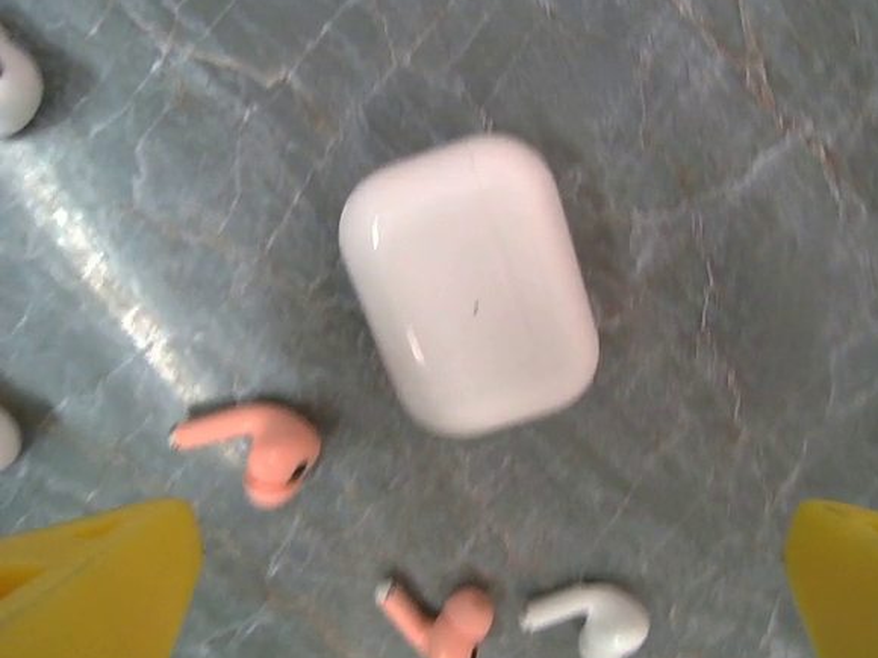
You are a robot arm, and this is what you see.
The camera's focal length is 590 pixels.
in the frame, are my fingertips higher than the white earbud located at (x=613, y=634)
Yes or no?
Yes.
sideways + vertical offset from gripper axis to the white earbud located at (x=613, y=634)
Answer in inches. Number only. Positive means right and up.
[1.2, -2.8]
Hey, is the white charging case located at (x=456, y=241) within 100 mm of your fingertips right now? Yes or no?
Yes.
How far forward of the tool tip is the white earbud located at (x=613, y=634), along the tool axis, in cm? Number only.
3.1
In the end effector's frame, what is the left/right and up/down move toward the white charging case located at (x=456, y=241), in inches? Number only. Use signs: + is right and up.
[-0.3, 1.3]
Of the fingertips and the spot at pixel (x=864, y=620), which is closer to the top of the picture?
The fingertips.
